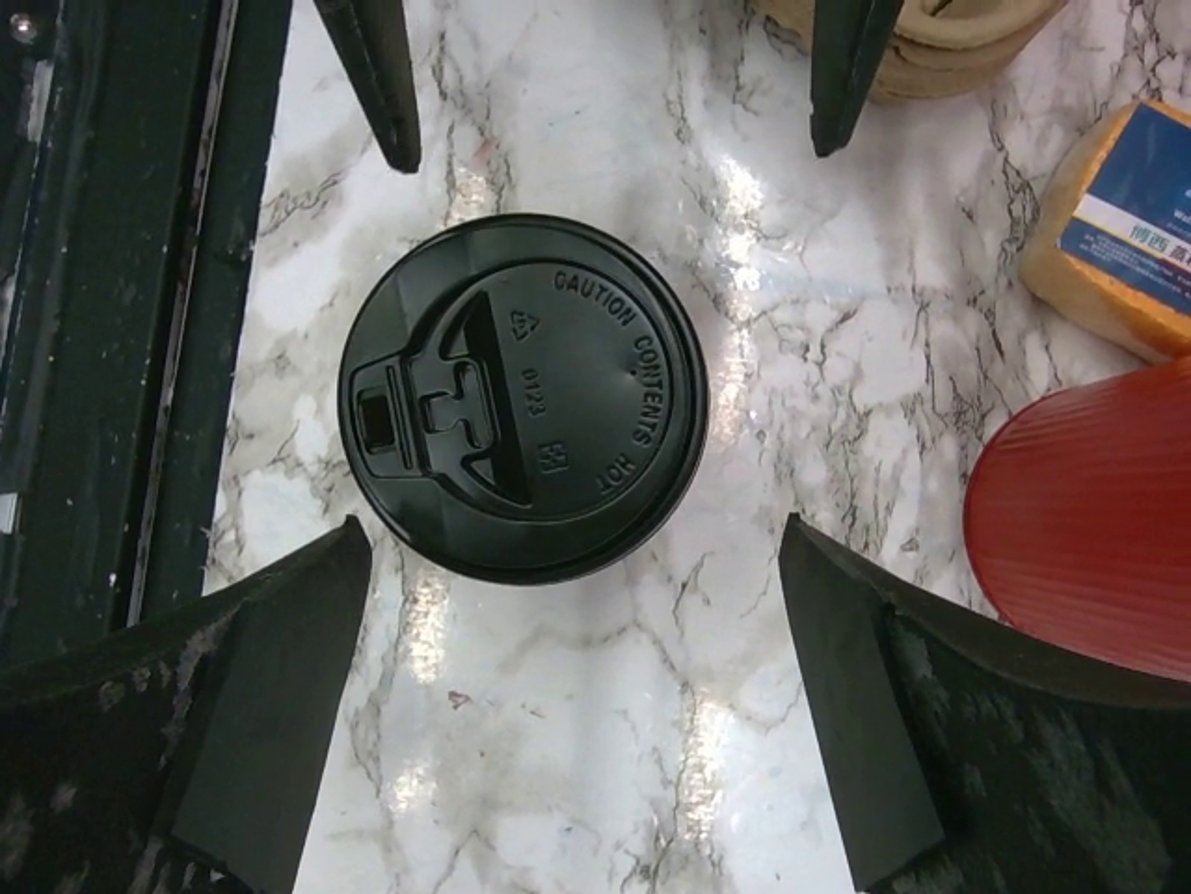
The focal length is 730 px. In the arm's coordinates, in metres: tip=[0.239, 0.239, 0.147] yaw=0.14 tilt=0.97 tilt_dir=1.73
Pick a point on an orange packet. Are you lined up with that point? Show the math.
Orange packet: pixel (1117, 224)
Spot straight below the gripper: (576, 545)
Error right in the image ≈ 0.184 m
Error up in the image ≈ 0.105 m
Image right, in the arm's axes = (cos(yaw), sin(yaw)) = (cos(0.14), sin(0.14)) = (0.990, 0.140)
Image up, in the arm's axes = (-sin(yaw), cos(yaw)) = (-0.140, 0.990)
Move = error right × image right + error up × image up = 0.184 × (0.990, 0.140) + 0.105 × (-0.140, 0.990) = (0.167, 0.130) m
Target = tip + move = (0.239, 0.239) + (0.167, 0.130) = (0.406, 0.369) m
Distance to move = √(0.167² + 0.130²) = 0.212 m
Lined up (within 0.02 m)? 0.212 ≥ 0.02, so no
